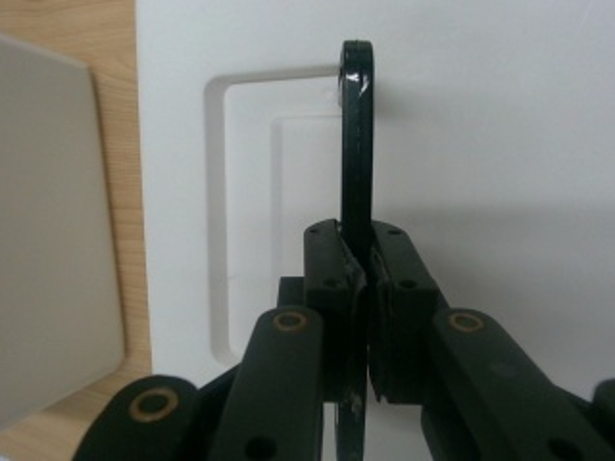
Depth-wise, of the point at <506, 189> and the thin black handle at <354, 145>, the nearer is the thin black handle at <354, 145>.
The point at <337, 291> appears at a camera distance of 78 millimetres.
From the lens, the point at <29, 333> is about 234 millimetres away.
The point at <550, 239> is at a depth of 184 millimetres.
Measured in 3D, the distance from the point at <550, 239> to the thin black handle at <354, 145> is 136 millimetres.
